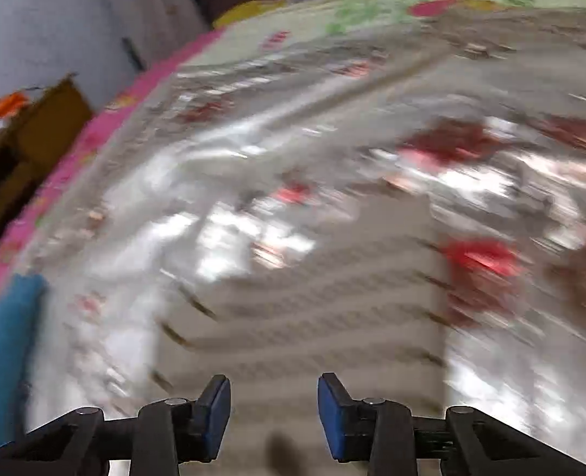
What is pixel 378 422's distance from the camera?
0.274ft

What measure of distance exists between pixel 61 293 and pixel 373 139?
0.39 m

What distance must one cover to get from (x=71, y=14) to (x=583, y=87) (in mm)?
2349

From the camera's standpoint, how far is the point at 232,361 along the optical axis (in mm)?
251

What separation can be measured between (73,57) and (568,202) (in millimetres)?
2308

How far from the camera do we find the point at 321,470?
0.548 ft

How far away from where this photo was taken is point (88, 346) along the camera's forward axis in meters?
0.34

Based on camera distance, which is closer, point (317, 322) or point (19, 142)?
point (317, 322)

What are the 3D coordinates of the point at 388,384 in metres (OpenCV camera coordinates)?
(0.050, 0.075, 0.196)

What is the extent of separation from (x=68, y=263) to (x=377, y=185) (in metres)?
0.39

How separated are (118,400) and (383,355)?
0.22 meters

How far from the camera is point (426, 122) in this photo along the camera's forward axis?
1.347 ft

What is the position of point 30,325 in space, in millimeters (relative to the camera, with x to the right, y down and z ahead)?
(-304, 93, 389)

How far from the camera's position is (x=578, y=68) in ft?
1.30

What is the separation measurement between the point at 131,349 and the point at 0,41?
197.7cm

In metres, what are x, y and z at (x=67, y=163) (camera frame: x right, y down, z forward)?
(-0.539, -0.194, 0.860)

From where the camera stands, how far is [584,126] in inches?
12.42

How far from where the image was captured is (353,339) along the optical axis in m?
0.23

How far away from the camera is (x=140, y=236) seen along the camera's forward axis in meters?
0.43

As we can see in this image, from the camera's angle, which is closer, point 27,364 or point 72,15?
point 27,364

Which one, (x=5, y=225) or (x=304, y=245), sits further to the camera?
(x=5, y=225)

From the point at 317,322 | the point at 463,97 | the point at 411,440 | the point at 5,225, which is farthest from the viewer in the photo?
the point at 5,225

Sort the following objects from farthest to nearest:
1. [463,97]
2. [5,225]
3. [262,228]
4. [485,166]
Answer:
[5,225], [463,97], [262,228], [485,166]
